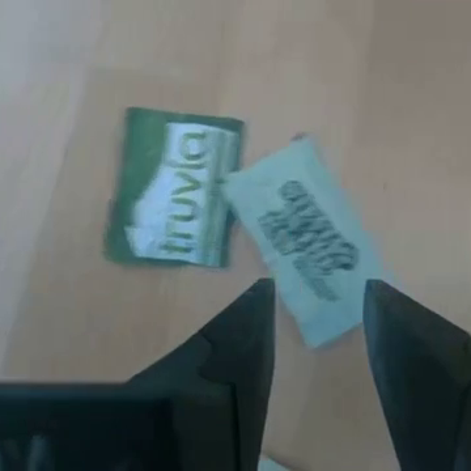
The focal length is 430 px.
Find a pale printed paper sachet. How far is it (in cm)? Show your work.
Location: (308, 240)
Edges: (265, 157), (357, 326)
Size in pixels = √((357 - 265)² + (326 - 157)²) = 192 px
True size ≈ 6.2 cm
Depth = focal length × true size / size in pixels = 430 × 6.2 / 192 = 13.9 cm
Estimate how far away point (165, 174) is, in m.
0.139
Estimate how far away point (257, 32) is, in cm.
15.2
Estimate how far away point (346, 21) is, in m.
0.152
